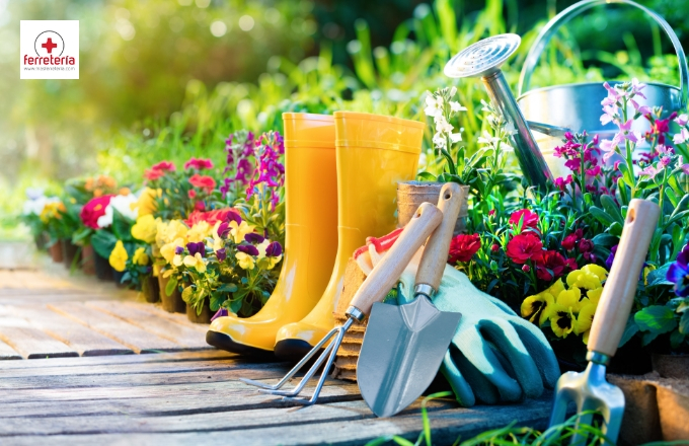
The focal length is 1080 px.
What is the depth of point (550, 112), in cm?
166.4
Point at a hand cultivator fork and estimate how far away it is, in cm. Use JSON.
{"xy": [609, 329], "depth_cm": 113.0}
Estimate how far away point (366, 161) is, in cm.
148.3
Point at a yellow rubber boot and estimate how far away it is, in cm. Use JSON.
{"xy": [358, 205], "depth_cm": 149.4}
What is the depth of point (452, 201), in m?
1.360
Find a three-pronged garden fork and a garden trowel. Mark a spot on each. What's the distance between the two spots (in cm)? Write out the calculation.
Three-pronged garden fork: pixel (360, 302), depth ≈ 127.2 cm
Garden trowel: pixel (411, 326), depth ≈ 127.2 cm
Gap across the image ≈ 6.7 cm
Depth gap = 127.2 - 127.2 = 0.0 cm
Straight-line distance = sqrt(gap across the image^2 + depth gap^2) = sqrt(6.7^2 + 0.0^2) = 6.7 cm
